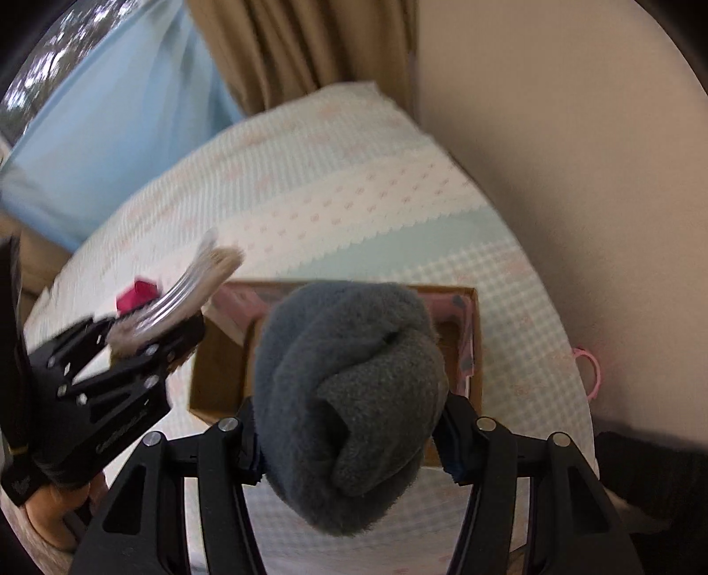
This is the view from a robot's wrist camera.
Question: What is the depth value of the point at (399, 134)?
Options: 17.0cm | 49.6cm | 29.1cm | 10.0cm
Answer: 49.6cm

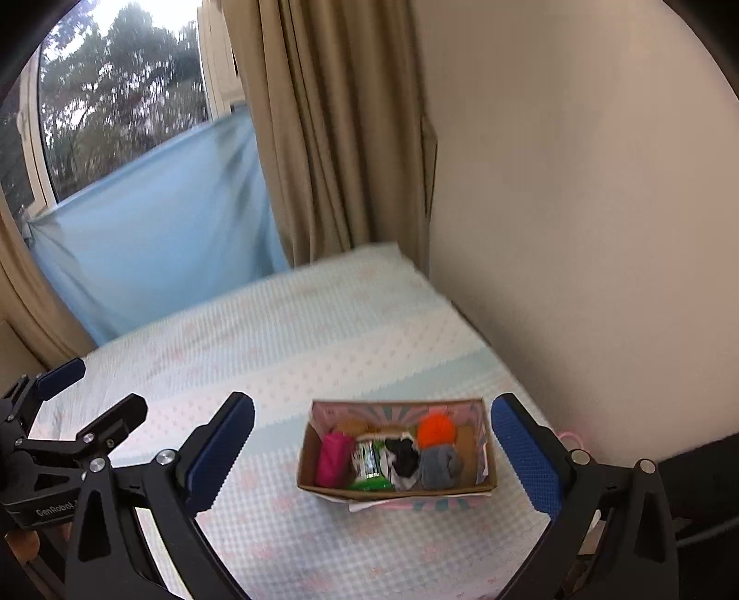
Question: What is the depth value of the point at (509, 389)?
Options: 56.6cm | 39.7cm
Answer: 56.6cm

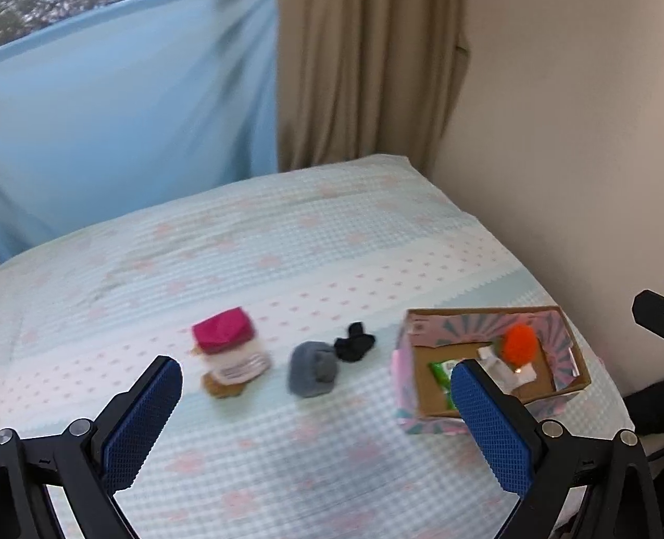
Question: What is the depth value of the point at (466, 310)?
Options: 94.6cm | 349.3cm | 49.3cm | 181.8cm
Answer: 49.3cm

